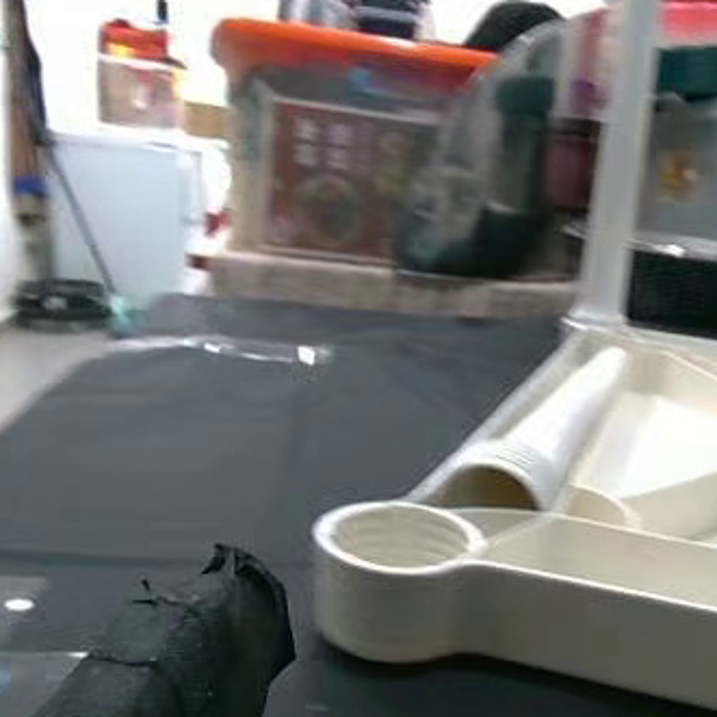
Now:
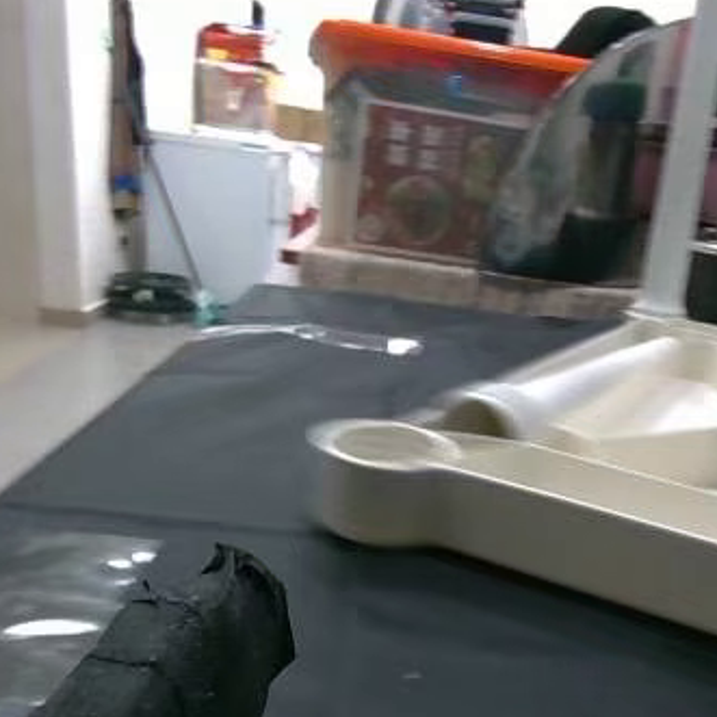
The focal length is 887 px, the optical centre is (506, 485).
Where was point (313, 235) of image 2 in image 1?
[224, 238]
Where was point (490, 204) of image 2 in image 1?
[403, 202]
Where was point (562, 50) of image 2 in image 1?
[469, 45]
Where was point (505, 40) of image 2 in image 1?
[412, 34]
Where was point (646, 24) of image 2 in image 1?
[552, 18]
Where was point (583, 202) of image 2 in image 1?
[497, 198]
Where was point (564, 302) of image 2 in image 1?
[481, 299]
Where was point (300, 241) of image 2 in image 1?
[211, 245]
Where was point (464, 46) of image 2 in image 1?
[370, 42]
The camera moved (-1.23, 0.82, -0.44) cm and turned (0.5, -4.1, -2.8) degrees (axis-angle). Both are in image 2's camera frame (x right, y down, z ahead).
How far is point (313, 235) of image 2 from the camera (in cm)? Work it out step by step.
Same point in image 1: (224, 238)
Lens distortion: small
With the camera's turn undone = (224, 238) rotated by (-0.5, 4.1, 2.8) degrees = (305, 239)
Parallax in x = 305 - 313 = -8 px, too small to triangulate
Depth by eye: about 123.4 cm
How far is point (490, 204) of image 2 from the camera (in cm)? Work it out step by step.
Same point in image 1: (403, 202)
Lens distortion: small
With the camera's turn undone = (403, 202) rotated by (-0.5, 4.1, 2.8) degrees = (481, 209)
Parallax in x = 481 - 490 = -9 px, too small to triangulate
Depth by eye: about 119.8 cm
